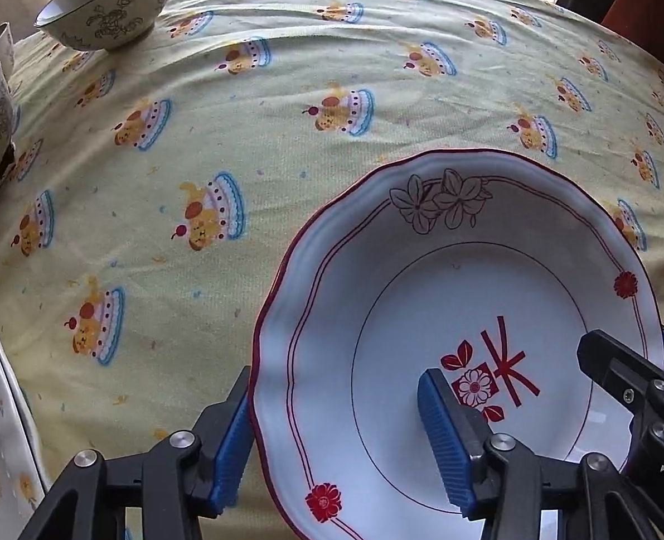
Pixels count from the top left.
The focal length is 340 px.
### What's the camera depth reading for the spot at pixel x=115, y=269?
13.9 cm

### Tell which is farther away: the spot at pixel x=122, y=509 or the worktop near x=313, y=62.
the worktop near x=313, y=62

